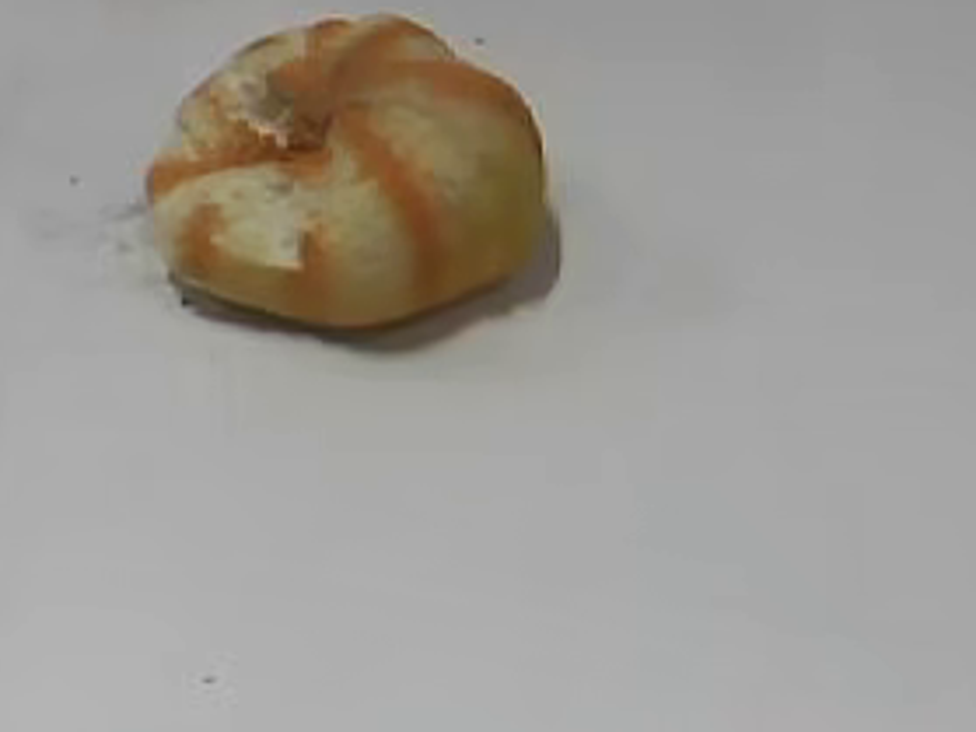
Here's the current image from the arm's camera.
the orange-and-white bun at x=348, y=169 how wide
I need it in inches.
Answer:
Roughly 4.1 in.
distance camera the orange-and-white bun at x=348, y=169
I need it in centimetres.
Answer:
43.5 cm or so.
